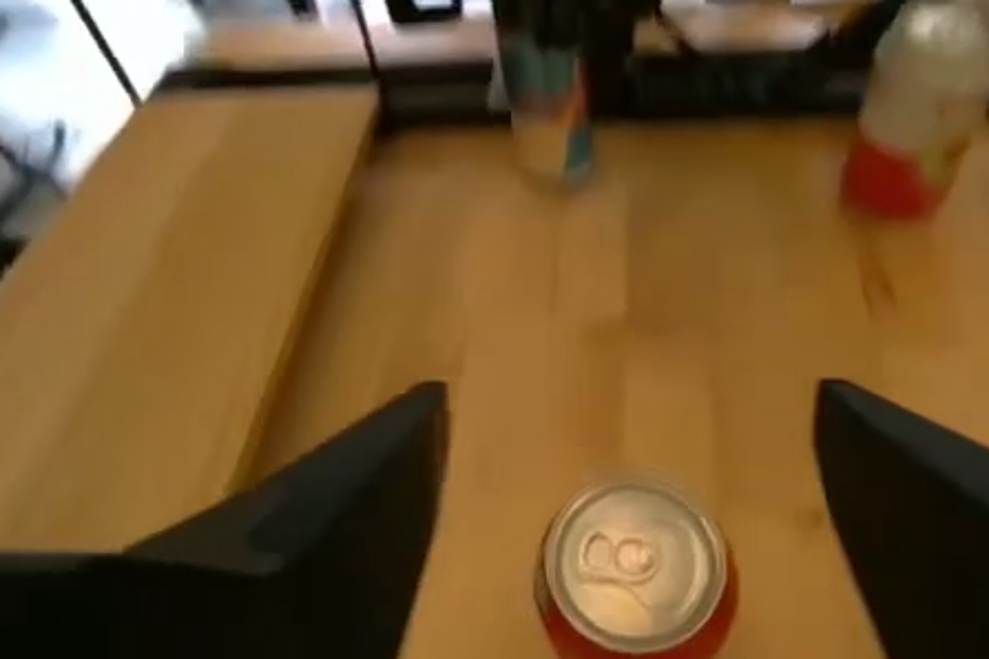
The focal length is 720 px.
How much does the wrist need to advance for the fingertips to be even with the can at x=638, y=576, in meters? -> Counting only the direction the gripper points, the can at x=638, y=576 is ahead of the jaw tips by 0.073 m.
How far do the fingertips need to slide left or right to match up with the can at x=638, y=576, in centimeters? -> I need to move sideways to line up with the can at x=638, y=576, and the move is 1.5 cm right.
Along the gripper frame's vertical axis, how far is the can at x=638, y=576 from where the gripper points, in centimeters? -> The up/down move of the end effector in its own frame that lines it up with the can at x=638, y=576 is 9.7 cm down.
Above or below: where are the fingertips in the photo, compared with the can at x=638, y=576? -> In the photo, the fingertips are above the can at x=638, y=576.
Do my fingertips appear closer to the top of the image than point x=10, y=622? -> Yes.
